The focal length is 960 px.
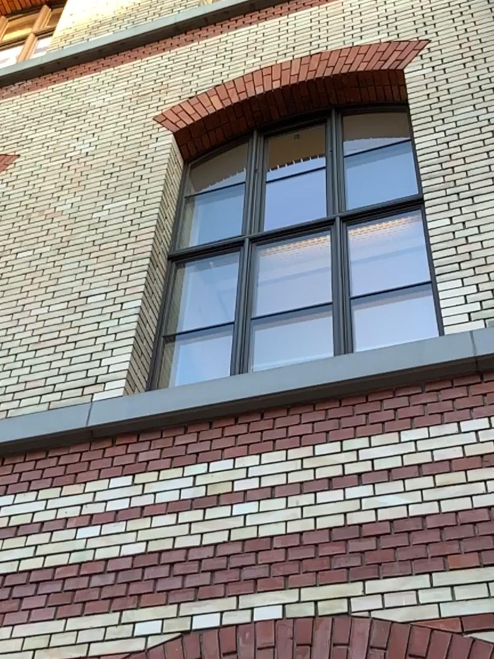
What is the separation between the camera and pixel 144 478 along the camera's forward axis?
4537 mm

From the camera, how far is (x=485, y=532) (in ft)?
12.3

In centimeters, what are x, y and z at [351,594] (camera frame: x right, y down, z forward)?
(41, 105, 373)

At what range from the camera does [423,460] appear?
4.13 m

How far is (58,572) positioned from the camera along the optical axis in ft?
14.0

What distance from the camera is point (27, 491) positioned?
474cm

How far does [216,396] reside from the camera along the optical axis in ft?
15.5

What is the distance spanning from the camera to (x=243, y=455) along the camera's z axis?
4.47 metres

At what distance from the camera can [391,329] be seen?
4901 millimetres

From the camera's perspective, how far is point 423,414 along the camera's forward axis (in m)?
4.33
